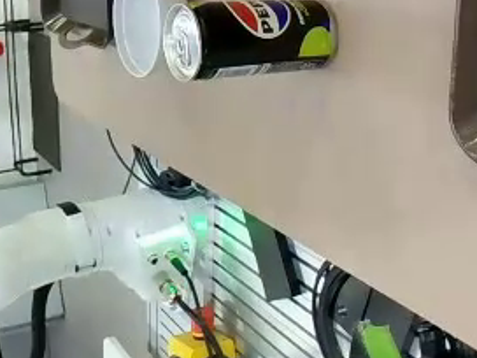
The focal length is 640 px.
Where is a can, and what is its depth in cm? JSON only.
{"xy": [216, 39], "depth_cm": 39.6}
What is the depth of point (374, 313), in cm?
63.7
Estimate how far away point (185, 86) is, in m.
0.65
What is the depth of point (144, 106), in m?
0.75
